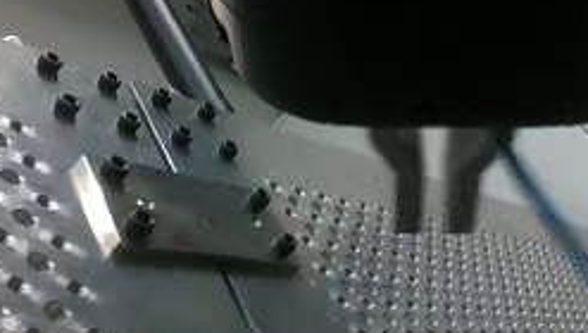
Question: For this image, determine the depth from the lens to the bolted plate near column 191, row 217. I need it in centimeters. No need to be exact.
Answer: About 31 cm.

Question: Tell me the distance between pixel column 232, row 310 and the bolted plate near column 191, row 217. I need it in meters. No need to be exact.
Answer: 0.05 m or so.

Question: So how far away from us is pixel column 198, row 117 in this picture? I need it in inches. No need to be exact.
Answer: Around 16 in.

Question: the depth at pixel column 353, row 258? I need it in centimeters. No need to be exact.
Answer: About 39 cm.

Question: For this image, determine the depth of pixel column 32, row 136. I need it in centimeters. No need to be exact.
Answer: Roughly 30 cm.

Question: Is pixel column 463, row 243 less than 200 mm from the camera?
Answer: Nope.

